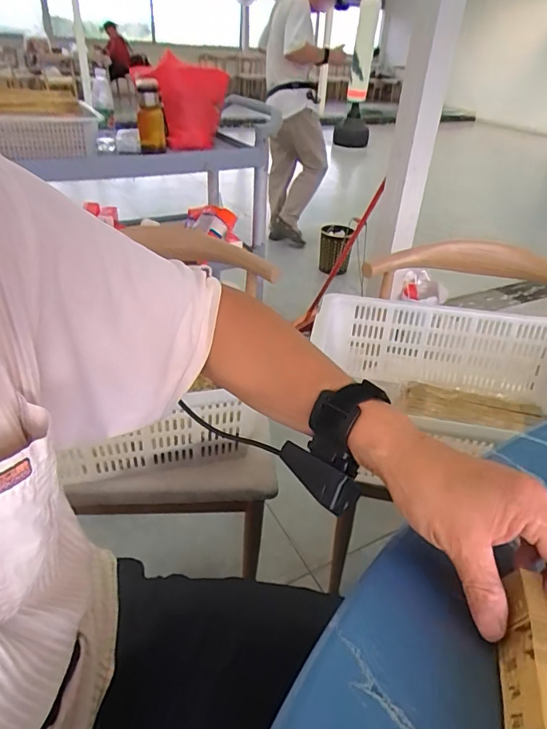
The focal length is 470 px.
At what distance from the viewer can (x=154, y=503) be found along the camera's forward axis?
2.609 feet

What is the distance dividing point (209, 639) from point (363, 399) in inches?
14.07

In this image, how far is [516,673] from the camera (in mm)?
269

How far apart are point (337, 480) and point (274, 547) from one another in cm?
93.5

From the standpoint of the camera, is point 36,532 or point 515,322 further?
point 515,322

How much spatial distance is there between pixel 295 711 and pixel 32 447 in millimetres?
208

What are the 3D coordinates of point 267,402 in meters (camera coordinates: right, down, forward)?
(-0.005, 0.033, 0.411)

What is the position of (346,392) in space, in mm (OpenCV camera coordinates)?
(56, 21, 360)

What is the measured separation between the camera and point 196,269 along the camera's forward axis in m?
0.438

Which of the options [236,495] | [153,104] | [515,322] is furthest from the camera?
[153,104]

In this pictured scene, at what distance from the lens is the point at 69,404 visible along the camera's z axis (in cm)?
34.0

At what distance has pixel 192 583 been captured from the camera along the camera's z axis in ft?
1.868

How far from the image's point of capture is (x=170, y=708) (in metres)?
0.469

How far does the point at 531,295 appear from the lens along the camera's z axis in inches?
101.13

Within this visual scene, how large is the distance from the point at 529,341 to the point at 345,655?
0.859 m

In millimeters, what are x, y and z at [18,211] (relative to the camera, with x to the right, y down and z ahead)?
(-141, -85, 260)

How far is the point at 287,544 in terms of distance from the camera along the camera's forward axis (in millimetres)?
1202

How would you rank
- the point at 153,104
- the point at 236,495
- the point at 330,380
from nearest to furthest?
the point at 330,380 → the point at 236,495 → the point at 153,104

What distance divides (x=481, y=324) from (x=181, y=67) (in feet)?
4.725

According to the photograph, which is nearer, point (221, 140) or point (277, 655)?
point (277, 655)

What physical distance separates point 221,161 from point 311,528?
1.208 meters

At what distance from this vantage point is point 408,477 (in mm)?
315
